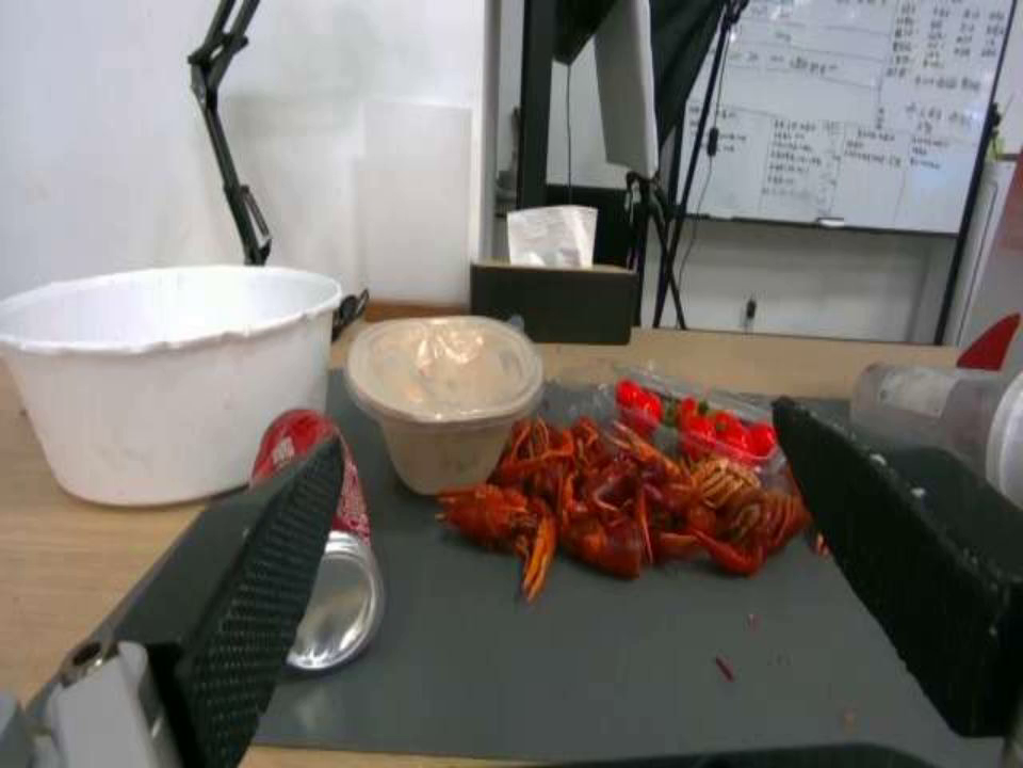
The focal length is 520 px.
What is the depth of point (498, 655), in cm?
25.8
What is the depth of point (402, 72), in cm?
74.8
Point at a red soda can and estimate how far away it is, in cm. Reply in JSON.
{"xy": [343, 603], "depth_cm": 23.7}
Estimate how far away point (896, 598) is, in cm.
8.4
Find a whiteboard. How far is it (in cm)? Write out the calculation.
Pixel: (851, 117)
Edges: (713, 97), (986, 118)
Size in the image = √((986 - 713)² + (118 - 97)²) = 274 px
Physical size ≈ 131.0 cm
Depth = focal length · physical size / size in the image = 520 · 131.0 / 274 = 248.6 cm
